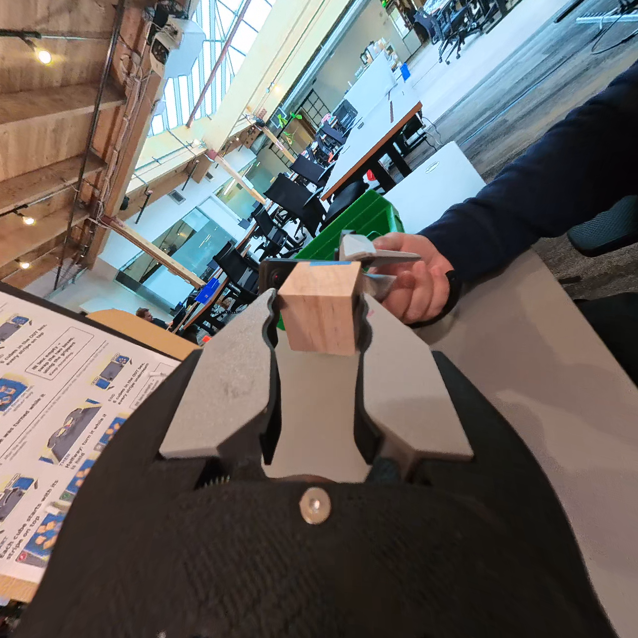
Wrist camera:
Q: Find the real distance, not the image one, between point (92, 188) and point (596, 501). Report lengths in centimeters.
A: Close to 688cm.
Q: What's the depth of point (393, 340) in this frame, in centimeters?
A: Estimated at 10cm.
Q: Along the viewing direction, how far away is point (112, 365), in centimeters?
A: It's about 42cm away.
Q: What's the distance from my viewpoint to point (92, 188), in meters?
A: Somewhere near 4.91m.
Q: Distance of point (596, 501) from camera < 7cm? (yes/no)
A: No
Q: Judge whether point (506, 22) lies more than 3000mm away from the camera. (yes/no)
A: Yes
